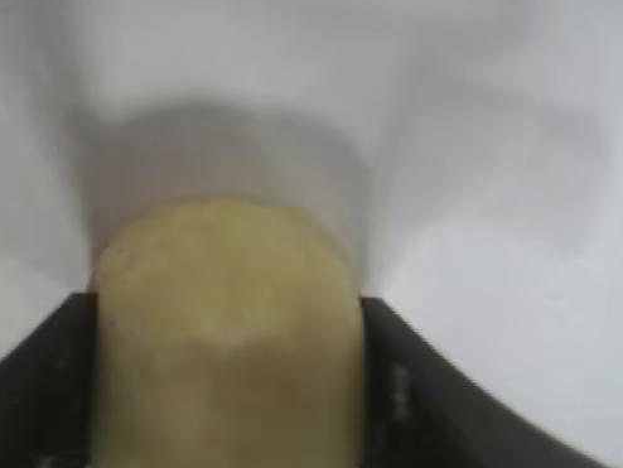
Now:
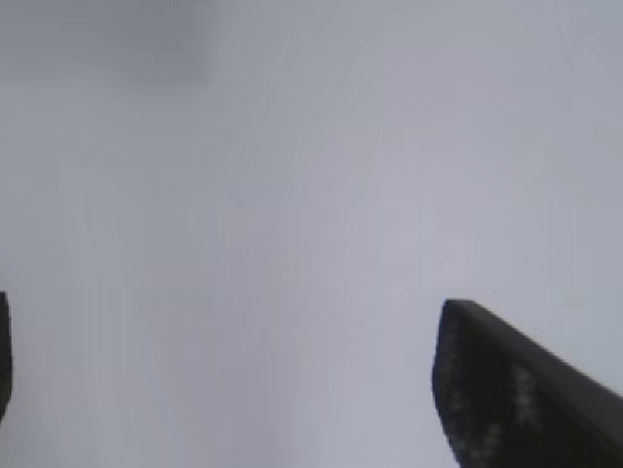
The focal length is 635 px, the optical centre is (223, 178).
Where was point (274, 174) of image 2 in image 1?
out of view
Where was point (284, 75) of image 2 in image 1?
out of view
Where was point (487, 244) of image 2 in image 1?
out of view
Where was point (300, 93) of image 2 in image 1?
out of view
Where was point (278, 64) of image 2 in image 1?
out of view
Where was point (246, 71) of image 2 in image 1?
out of view
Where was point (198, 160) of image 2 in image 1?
out of view
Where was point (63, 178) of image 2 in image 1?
out of view
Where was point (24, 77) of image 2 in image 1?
out of view
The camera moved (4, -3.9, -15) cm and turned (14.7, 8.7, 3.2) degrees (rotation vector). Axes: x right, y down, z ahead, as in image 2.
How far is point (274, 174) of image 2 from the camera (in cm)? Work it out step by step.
Match in image 1: out of view, so can't triangulate
Estimated depth ≈ 26.4 cm
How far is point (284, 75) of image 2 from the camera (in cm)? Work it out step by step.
Match in image 1: out of view, so can't triangulate
Estimated depth ≈ 25.5 cm
